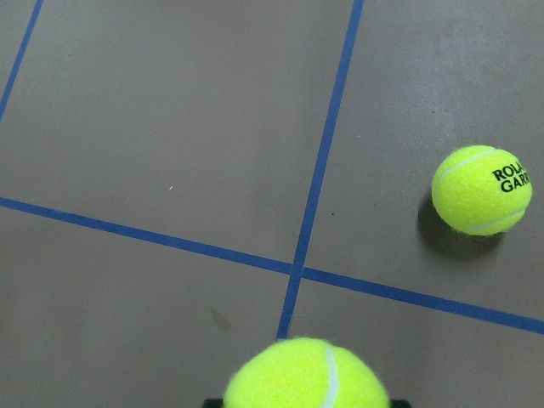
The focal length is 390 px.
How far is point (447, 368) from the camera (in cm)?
31.4
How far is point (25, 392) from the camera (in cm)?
39.2
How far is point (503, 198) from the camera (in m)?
0.27
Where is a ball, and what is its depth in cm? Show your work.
Pixel: (482, 189)
Endpoints: (481, 145), (481, 235)
Span in the image = 235 - 145 = 90 px
Actual span ≈ 6.6 cm
Depth = focal length · actual span / span in the image = 390 · 6.6 / 90 = 28.6 cm
